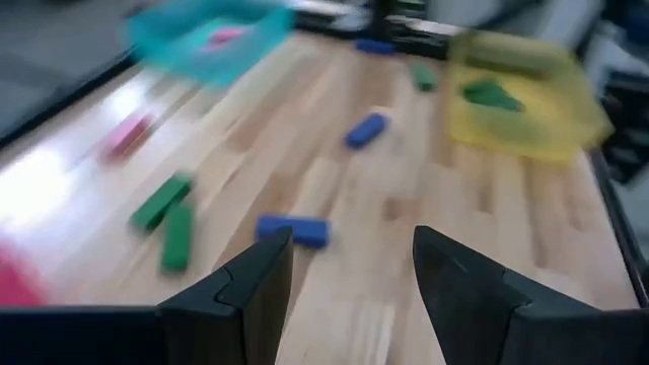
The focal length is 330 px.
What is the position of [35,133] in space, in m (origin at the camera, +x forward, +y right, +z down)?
(0.423, -0.378, -0.068)

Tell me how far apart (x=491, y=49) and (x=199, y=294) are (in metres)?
0.681

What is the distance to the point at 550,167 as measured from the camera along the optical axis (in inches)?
17.52

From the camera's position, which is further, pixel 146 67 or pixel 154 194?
pixel 146 67

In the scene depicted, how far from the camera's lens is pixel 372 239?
349 millimetres

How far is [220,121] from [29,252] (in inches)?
10.13

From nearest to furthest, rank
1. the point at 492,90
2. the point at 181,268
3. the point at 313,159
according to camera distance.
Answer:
the point at 181,268 < the point at 313,159 < the point at 492,90

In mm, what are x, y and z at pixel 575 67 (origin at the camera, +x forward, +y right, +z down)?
(504, 386, -183)

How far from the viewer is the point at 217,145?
0.432 m

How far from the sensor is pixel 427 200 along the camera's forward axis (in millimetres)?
392

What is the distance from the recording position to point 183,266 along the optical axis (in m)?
0.303

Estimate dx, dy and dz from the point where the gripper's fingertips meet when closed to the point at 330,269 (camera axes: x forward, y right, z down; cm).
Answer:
(21.3, -0.7, 6.3)

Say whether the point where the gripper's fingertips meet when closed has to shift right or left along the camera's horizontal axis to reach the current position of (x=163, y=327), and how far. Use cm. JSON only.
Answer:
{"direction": "left", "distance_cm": 2.7}

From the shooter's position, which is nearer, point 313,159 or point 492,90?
point 313,159

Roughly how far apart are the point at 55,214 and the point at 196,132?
0.183 meters

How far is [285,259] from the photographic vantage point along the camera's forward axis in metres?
0.089

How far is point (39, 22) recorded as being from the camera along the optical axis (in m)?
2.473

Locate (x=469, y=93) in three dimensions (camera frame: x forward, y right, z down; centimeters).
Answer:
(54.0, 23.5, -15.1)

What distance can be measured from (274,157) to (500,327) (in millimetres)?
380

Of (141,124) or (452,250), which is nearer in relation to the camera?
(452,250)

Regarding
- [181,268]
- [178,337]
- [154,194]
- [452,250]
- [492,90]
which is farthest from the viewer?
[492,90]

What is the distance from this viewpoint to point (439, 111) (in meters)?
0.521

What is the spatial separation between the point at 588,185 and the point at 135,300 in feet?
1.783

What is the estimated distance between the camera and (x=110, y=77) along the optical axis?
0.514 metres

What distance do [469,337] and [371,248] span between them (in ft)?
0.887

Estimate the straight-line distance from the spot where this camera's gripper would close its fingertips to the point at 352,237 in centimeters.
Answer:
24.3

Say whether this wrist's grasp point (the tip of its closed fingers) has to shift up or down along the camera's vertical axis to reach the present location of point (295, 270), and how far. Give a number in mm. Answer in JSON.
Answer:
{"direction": "down", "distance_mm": 64}
